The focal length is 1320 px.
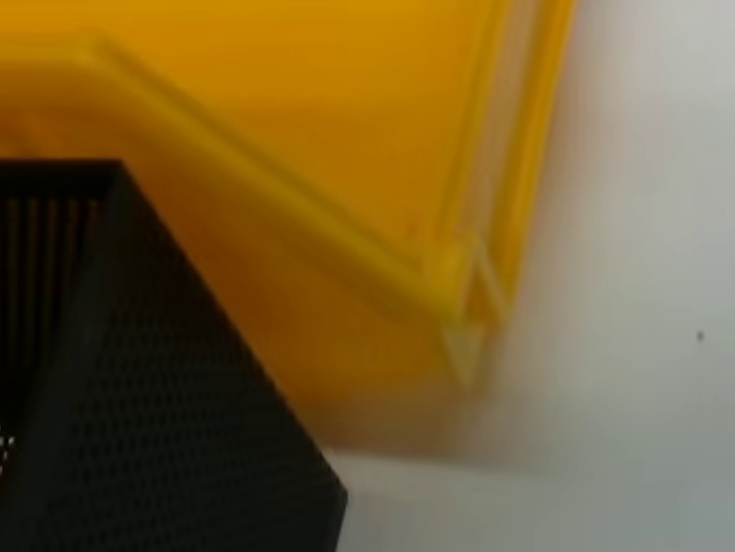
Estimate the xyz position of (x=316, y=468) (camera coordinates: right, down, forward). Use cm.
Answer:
(-0.9, 3.5, 24.1)

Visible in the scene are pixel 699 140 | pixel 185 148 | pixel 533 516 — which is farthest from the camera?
pixel 699 140

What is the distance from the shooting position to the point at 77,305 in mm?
164

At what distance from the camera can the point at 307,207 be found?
18.7 centimetres

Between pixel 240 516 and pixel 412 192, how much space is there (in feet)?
0.35

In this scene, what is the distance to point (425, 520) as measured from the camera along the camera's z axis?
0.830ft

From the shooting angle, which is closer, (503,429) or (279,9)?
(503,429)

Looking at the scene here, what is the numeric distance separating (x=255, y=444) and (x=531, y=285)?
8.4 centimetres

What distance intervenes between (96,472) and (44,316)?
53 millimetres

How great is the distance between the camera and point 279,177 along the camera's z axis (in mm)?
186

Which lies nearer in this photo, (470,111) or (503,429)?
(470,111)

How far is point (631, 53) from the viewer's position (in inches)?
11.90

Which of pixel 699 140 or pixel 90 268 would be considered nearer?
pixel 90 268

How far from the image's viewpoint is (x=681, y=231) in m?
0.27

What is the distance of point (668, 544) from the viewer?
0.24m

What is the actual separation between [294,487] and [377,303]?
0.05 m

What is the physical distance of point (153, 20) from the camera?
0.34 m

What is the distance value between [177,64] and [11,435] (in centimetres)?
11.2

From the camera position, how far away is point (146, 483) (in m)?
0.18

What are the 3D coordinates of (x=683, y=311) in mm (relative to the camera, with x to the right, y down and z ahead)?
(62, 7, 263)

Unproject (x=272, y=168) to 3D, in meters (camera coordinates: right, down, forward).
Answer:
(-0.013, -0.015, 0.186)

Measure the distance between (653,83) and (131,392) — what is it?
0.537ft

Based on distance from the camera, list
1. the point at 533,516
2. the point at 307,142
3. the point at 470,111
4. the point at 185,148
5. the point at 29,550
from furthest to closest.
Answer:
the point at 307,142 → the point at 533,516 → the point at 470,111 → the point at 185,148 → the point at 29,550
